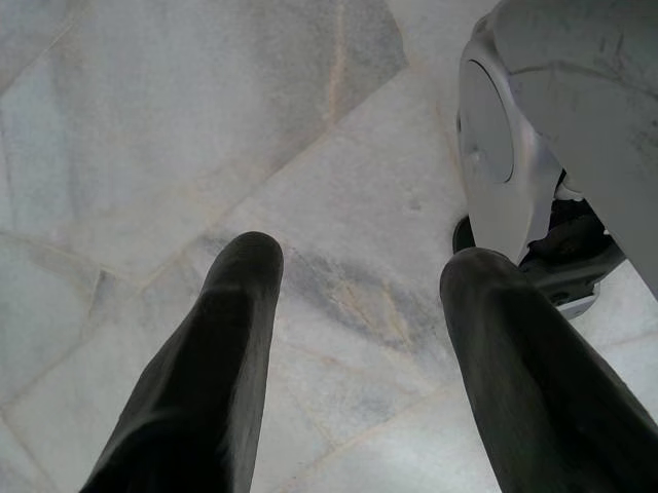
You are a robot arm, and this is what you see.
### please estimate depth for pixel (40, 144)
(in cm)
Depth: 57.7 cm.

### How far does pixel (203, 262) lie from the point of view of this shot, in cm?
About 54.8 cm from the camera.

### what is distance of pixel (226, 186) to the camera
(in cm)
Estimated at 53.3 cm.

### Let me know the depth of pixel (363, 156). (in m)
The depth is 0.500 m.

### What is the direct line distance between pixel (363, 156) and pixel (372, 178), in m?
Somewhere around 0.028 m.

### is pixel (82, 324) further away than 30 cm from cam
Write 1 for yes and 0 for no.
1

